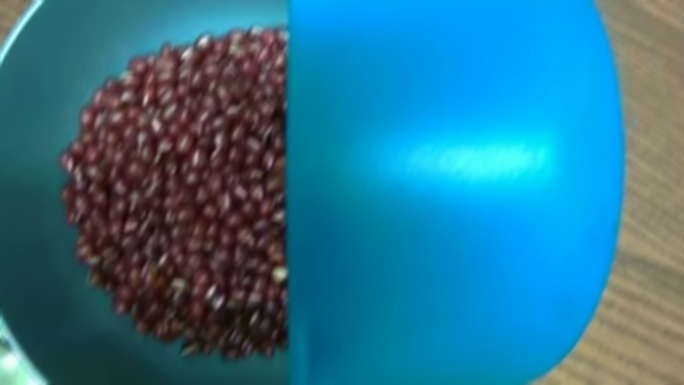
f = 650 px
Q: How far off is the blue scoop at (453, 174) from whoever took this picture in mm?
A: 87 mm.
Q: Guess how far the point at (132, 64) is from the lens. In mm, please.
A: 225 mm.
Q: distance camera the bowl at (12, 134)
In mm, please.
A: 189 mm.
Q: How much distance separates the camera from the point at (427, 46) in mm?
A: 90 mm.
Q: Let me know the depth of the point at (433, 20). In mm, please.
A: 91 mm.
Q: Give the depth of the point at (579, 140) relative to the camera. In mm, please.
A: 91 mm.
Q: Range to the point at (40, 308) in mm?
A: 192 mm.
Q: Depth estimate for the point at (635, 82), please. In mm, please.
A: 313 mm.
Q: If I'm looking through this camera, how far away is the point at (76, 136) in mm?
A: 220 mm.
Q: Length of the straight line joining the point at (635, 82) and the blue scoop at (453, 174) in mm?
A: 262 mm.
